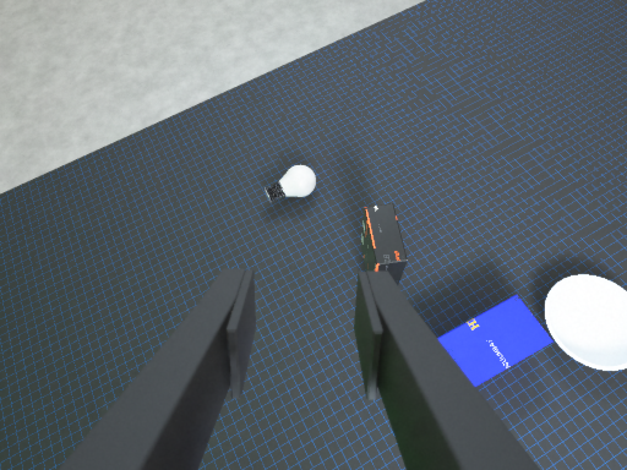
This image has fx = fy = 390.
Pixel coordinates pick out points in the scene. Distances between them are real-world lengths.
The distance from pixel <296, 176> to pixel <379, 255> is 13 cm.
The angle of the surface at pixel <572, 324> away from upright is 90 deg.
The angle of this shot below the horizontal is 65 deg.
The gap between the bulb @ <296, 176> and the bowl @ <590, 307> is 23 cm.
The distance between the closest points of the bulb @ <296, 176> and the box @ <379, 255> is 7 cm.
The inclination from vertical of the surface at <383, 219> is 90 deg.
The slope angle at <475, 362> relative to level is 0 deg.
